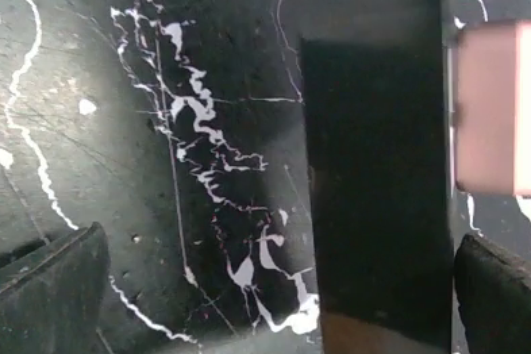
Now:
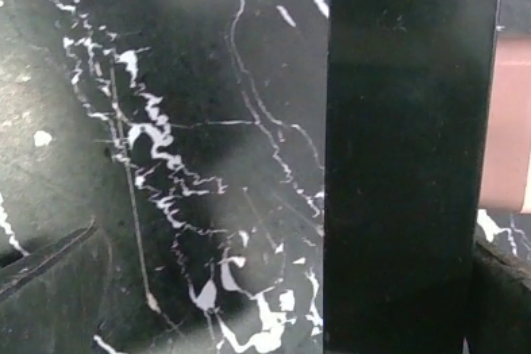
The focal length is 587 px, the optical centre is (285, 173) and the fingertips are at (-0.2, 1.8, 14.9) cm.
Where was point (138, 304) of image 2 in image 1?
[176, 277]
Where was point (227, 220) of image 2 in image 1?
[267, 198]
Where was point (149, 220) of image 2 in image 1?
[189, 193]
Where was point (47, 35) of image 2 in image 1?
[95, 5]
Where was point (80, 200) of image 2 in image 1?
[122, 170]
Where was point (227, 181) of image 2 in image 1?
[268, 159]
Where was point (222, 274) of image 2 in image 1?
[260, 252]
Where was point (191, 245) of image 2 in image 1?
[230, 221]
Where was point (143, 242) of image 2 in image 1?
[183, 215]
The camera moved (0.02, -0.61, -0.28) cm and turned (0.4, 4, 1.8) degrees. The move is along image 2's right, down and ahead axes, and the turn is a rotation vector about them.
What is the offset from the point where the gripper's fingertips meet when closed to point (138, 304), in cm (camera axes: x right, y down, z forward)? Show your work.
Match in image 1: (176, 277)
Lens distortion: small
With the camera's turn undone = (176, 277) rotated by (-0.4, -4, -1.8) degrees = (136, 287)
Parallax in y = 287 - 304 = -17 px
Pixels from centre = 287 - 173 = 114 px
Depth = (focal length * move down - pixels from centre * move ahead) / parallax = (587 * (-0.61) - 114 * (-0.28)) / (-17) = (-358.07 - (-31.92)) / (-17) = -326.15 / (-17) = 19.2 cm
Right of the camera = (x - centre x) * depth / focal length = (138 - 285) * 19.2 / 587 = -4.8 cm
Down from the camera = (y - centre y) * depth / focal length = (304 - 173) * 19.2 / 587 = 4.3 cm
Offset = (right, down, depth) - fingertips = (-4.8, 4.3, 19.2) - (-0.2, 1.8, 14.9) = (-4.6, 2.5, 4.3) cm
Between the fingers? no
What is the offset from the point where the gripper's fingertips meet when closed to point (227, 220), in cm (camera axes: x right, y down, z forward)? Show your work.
Match in image 1: (267, 198)
Lens distortion: small
With the camera's turn undone = (267, 198) rotated by (-0.4, -4, -1.8) degrees = (227, 203)
Parallax in y = 203 - 220 = -17 px
Pixels from centre = 203 - 173 = 30 px
Depth = (focal length * move down - pixels from centre * move ahead) / parallax = (587 * (-0.61) - 30 * (-0.28)) / (-17) = (-358.07 - (-8.4)) / (-17) = -349.67 / (-17) = 20.6 cm
Right of the camera = (x - centre x) * depth / focal length = (227 - 285) * 20.6 / 587 = -2.0 cm
Down from the camera = (y - centre y) * depth / focal length = (220 - 173) * 20.6 / 587 = 1.6 cm
Offset = (right, down, depth) - fingertips = (-2.0, 1.6, 20.6) - (-0.2, 1.8, 14.9) = (-1.8, -0.2, 5.7) cm
Between the fingers? no
